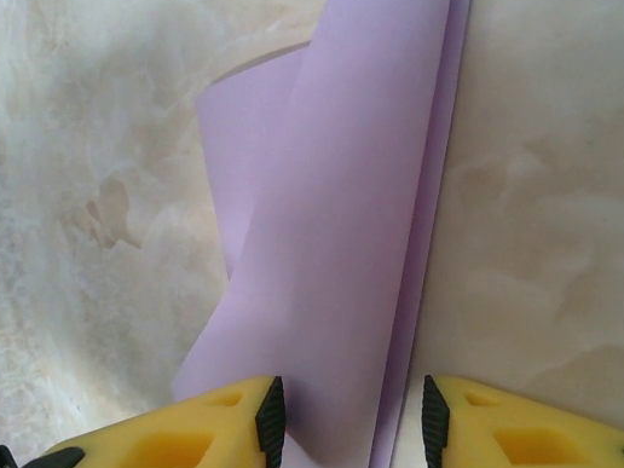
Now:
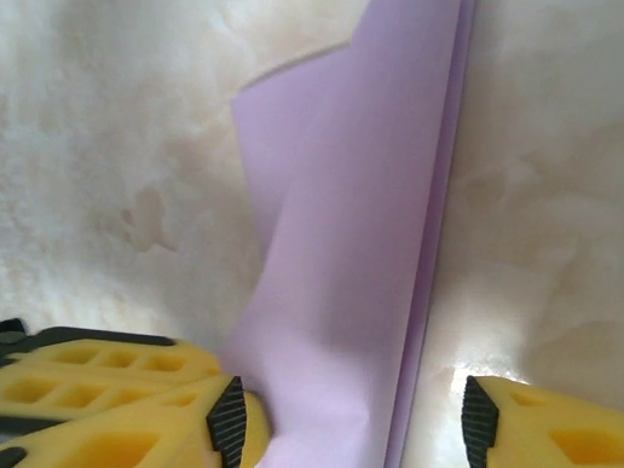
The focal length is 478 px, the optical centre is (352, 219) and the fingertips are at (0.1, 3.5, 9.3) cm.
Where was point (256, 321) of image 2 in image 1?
[224, 326]
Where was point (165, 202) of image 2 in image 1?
[129, 194]
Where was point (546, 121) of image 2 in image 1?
[556, 101]
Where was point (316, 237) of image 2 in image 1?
[284, 237]
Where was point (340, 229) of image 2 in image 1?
[312, 227]
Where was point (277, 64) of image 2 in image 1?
[247, 37]
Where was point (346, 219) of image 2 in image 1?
[320, 216]
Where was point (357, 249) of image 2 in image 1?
[333, 251]
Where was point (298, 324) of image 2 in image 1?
[268, 331]
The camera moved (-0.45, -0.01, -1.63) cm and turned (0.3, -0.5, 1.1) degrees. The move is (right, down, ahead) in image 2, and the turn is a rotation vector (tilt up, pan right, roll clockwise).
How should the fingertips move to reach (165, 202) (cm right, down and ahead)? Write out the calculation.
Same point in image 1: (129, 194)
Lens distortion: small
Corrected for the turn = (129, 194) rotated by (-0.3, 0.5, -1.1) degrees = (134, 201)
Disparity in x = 134 - 165 = -31 px
Pixels from centre = 134 - 352 = -218 px
Depth = (focal length · move right - pixels from centre · move ahead) / disparity = (478 · (-0.45) - (-218) · (-1.63)) / (-31) = (-215.1 - 355.34) / (-31) = -570.44 / (-31) = 18.4 cm
Right of the camera = (x - centre x) · depth / focal length = (165 - 352) · 18.4 / 478 = -7.2 cm
Down from the camera = (y - centre y) · depth / focal length = (202 - 219) · 18.4 / 478 = -0.7 cm
From the fingertips = (right, down, depth) - fingertips = (-7.2, -0.7, 18.4) - (0.1, 3.5, 9.3) = (-7.3, -4.2, 9.1) cm
If I closed now, would that point be between the fingertips? no
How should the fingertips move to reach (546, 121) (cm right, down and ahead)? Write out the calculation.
Same point in image 1: (556, 101)
Lens distortion: small
Corrected for the turn = (556, 101) rotated by (-0.3, 0.5, -1.1) degrees = (558, 99)
Disparity in y = 99 - 121 = -22 px
Pixels from centre = 99 - 219 = -120 px
Depth = (focal length · move down - pixels from centre · move ahead) / disparity = (478 · (-0.01) - (-120) · (-1.63)) / (-22) = (-4.78 - 195.6) / (-22) = -200.38 / (-22) = 9.1 cm
Right of the camera = (x - centre x) · depth / focal length = (546 - 352) · 9.1 / 478 = 3.7 cm
Down from the camera = (y - centre y) · depth / focal length = (121 - 219) · 9.1 / 478 = -1.9 cm
From the fingertips = (right, down, depth) - fingertips = (3.7, -1.9, 9.1) - (0.1, 3.5, 9.3) = (3.6, -5.4, -0.2) cm
If I closed now, would that point be between the fingertips? no
